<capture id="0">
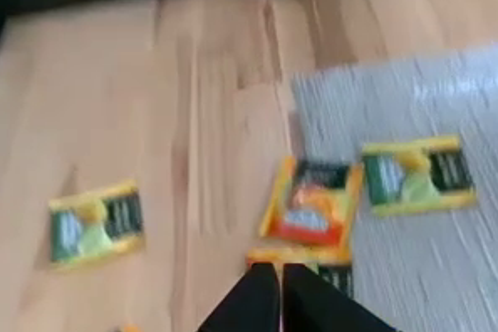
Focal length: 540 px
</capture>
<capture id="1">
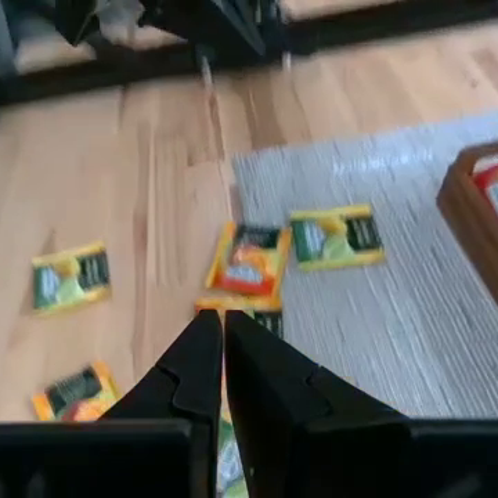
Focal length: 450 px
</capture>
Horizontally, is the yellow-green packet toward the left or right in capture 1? right
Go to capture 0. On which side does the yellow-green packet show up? right
